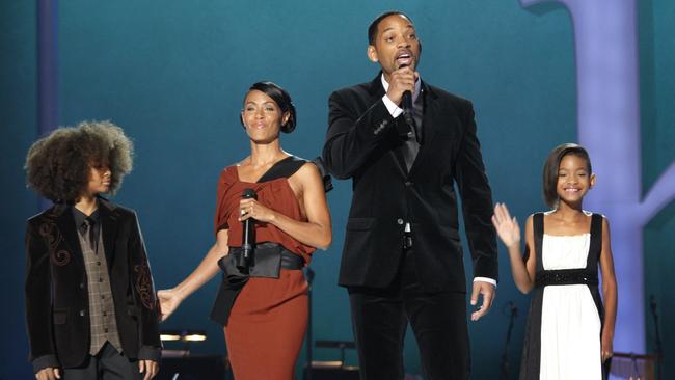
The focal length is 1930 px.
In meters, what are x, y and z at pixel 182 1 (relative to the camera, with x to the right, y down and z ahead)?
(-1.24, -1.50, 15.44)

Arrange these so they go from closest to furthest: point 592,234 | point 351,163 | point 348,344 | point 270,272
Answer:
1. point 351,163
2. point 270,272
3. point 592,234
4. point 348,344

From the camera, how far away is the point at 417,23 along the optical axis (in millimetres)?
15406

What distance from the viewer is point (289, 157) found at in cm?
677

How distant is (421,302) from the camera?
17.6ft

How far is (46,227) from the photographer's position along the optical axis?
22.6ft

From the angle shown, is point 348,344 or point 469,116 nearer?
point 469,116

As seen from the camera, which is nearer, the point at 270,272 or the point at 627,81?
the point at 270,272

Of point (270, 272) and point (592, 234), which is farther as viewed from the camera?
point (592, 234)

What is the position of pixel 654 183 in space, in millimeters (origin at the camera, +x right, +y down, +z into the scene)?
(2394, -51, 14602)

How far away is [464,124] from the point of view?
5.77 meters

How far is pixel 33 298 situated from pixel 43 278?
3.8 inches

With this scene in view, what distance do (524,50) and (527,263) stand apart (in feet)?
21.1

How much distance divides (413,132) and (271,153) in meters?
1.18

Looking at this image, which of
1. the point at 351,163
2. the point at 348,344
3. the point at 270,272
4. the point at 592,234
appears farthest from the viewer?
the point at 348,344

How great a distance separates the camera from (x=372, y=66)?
15.3 m

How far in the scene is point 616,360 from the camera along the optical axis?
13.3 meters

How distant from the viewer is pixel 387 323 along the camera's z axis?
5344 millimetres

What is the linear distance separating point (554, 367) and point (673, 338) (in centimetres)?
598

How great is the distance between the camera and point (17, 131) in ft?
46.1

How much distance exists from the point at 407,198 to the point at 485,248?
31cm

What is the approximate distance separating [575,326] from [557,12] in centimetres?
687

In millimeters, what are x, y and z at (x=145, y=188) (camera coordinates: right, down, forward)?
(-1513, -12, 15281)
